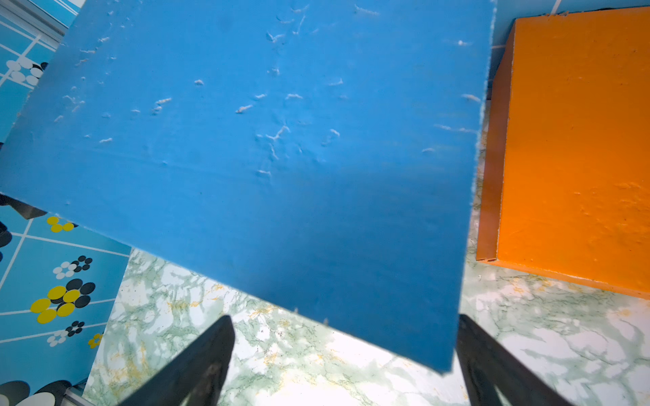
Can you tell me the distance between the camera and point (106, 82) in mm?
162

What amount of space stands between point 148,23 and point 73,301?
674 mm

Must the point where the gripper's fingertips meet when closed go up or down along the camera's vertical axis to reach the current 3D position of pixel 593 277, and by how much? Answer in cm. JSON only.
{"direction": "down", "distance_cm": 2.7}

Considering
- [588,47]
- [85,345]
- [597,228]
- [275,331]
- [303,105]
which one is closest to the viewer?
[303,105]

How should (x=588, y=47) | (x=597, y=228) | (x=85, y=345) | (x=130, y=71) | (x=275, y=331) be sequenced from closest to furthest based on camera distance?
(x=130, y=71) < (x=597, y=228) < (x=588, y=47) < (x=275, y=331) < (x=85, y=345)

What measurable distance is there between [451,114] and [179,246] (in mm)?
127

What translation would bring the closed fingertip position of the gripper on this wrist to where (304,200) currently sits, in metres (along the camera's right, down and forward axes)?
(-0.014, -0.050, -0.002)

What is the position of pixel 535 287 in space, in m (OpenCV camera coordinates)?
(0.296, 0.124, 0.341)

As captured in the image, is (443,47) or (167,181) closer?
(443,47)

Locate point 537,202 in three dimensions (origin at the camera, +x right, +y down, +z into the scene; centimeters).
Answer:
(23.7, 0.4, 27.0)

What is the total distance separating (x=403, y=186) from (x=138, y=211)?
0.445 feet

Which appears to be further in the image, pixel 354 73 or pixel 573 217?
pixel 573 217

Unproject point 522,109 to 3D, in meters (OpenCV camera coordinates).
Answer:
(0.246, -0.112, 0.303)

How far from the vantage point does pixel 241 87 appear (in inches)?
4.71

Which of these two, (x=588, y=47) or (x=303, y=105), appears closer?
(x=303, y=105)

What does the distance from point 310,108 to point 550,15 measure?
0.440m

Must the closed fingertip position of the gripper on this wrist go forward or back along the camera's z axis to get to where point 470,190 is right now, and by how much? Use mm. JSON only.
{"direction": "back", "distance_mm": 19}

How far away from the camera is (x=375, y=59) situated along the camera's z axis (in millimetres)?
99

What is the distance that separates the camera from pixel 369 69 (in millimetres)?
99

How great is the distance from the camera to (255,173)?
10.3cm

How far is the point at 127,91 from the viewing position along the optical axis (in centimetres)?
15.1

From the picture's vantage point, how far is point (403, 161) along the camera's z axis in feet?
0.278

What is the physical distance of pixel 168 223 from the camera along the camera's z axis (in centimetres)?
11.2

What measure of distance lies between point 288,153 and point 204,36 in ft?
0.341

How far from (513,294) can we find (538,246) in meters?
0.128

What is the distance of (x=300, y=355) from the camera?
40.7 centimetres

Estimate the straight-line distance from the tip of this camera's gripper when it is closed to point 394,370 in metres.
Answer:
0.348
